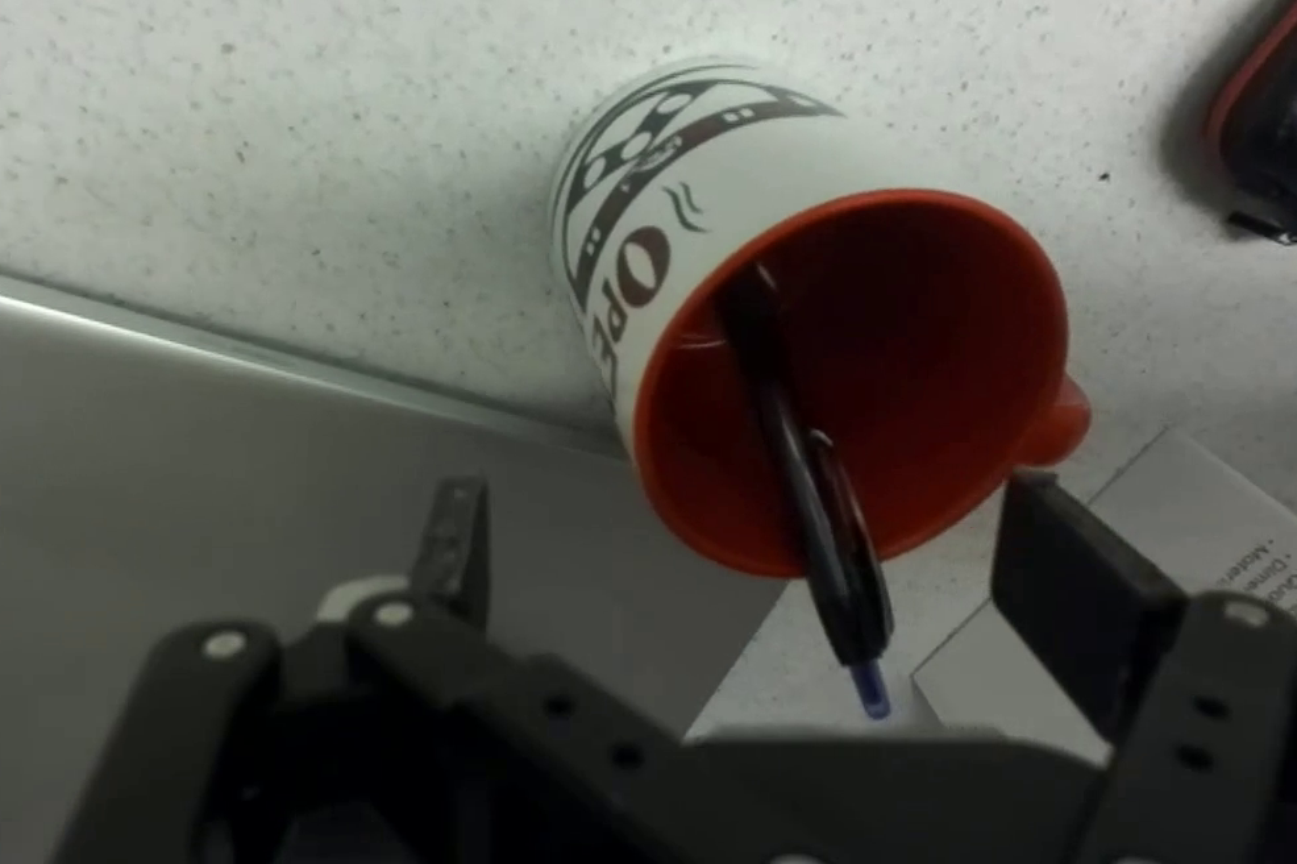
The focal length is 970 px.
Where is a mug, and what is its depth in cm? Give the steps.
Location: (722, 177)
Opposite edges: (605, 382), (1010, 217)
Size in the image = √((1010 - 605)² + (382 - 217)²) = 437 px
Physical size ≈ 7.4 cm
Depth = focal length × physical size / size in the image = 970 × 7.4 / 437 = 16.4 cm
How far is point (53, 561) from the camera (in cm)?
25.7
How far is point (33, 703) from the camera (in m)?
0.281
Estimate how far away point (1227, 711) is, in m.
0.090
